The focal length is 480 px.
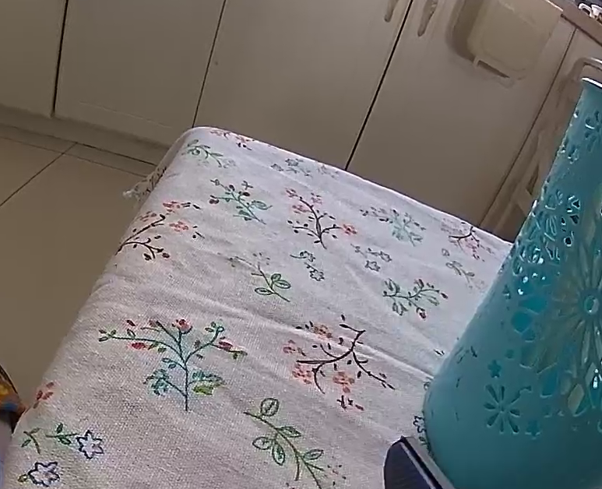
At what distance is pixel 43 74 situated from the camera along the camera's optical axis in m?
1.02

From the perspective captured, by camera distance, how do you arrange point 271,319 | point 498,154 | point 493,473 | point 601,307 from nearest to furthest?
point 601,307
point 493,473
point 271,319
point 498,154

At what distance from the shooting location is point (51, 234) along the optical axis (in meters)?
0.84

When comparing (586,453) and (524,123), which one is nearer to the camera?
(586,453)

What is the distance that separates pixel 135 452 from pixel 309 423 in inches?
2.75

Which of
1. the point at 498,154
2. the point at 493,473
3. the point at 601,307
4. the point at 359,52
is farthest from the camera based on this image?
the point at 498,154

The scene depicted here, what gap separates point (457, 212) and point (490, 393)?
1.05m

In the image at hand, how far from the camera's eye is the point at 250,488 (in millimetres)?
144

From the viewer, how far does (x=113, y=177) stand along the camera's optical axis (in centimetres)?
107.1

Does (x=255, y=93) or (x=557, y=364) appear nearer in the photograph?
(x=557, y=364)

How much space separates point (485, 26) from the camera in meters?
0.81

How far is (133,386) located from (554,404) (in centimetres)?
15.1

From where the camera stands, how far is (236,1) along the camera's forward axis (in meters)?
0.93

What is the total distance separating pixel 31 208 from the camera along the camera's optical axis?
88.2 centimetres

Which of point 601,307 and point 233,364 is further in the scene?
point 233,364

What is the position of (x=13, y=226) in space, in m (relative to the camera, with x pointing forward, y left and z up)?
(0.816, 0.554, 0.048)

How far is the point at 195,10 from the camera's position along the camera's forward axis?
3.089 feet

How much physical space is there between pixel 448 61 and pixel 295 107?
0.36 meters

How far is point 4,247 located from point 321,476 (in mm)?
825

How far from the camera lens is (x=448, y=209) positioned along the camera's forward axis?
1153 mm

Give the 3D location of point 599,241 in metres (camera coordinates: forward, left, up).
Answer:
(0.131, -0.096, 0.004)

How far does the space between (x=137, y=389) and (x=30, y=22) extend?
3.745ft

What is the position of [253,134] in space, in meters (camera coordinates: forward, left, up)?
(1.095, 0.103, 0.257)
